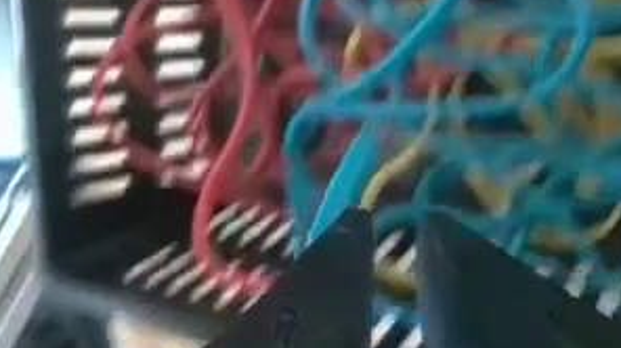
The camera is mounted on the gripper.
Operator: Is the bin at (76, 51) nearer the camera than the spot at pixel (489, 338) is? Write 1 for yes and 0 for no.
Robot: 0
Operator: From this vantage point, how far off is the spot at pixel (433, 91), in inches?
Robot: I'd estimate 5.5 inches.
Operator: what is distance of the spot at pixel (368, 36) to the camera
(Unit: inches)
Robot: It's roughly 5.7 inches from the lens.
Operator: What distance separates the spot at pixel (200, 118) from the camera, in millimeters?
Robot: It's roughly 176 millimeters from the lens.
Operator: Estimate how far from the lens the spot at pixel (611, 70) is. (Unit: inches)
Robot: It's roughly 4.8 inches from the lens.
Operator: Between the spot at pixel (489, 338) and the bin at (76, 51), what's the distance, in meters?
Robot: 0.123 meters or so.
